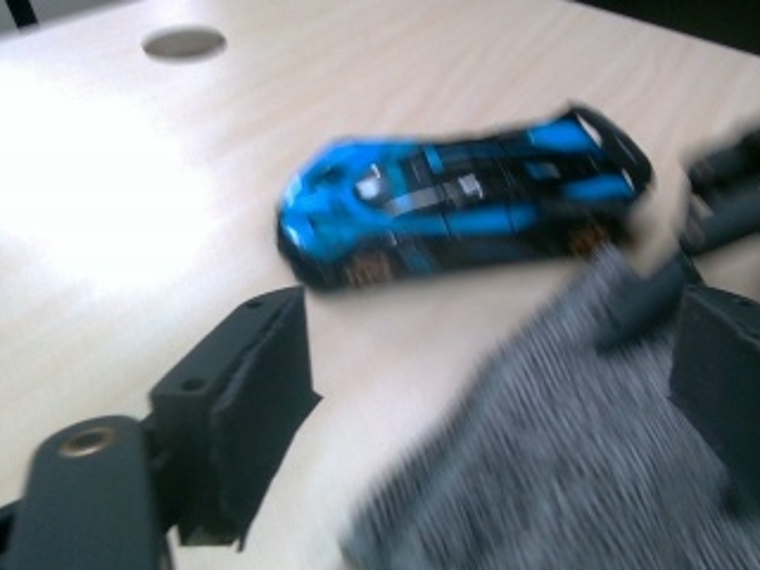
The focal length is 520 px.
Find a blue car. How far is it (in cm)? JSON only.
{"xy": [404, 207], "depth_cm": 19.7}
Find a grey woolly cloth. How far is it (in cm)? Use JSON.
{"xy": [566, 478], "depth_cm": 13.3}
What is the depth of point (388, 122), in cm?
28.2
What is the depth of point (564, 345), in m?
0.174
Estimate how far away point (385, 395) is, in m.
0.173
